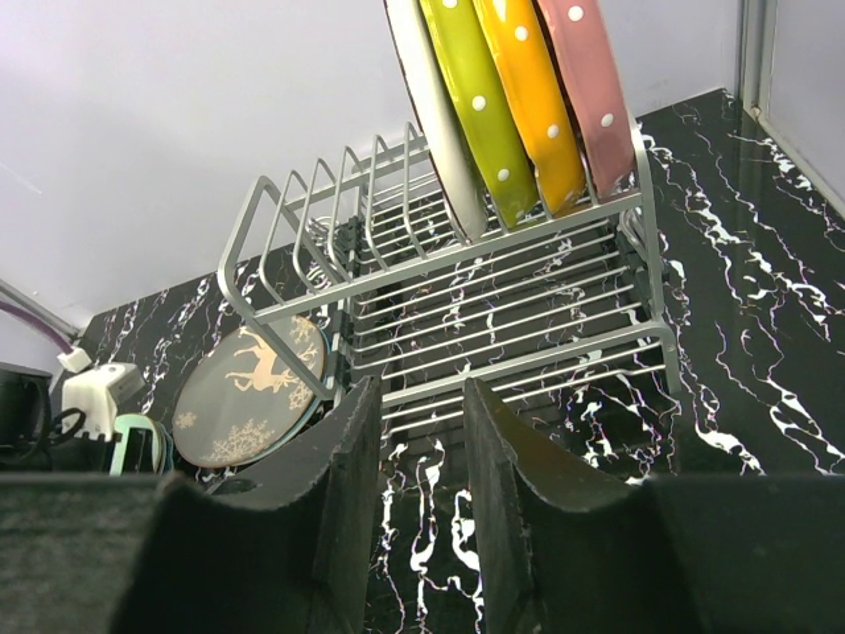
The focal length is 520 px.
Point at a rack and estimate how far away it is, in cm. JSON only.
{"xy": [547, 307], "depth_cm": 55.5}
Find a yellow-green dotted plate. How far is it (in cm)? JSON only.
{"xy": [462, 52], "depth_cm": 25.1}
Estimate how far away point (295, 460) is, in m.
0.086
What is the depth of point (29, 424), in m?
0.399
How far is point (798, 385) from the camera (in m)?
0.406
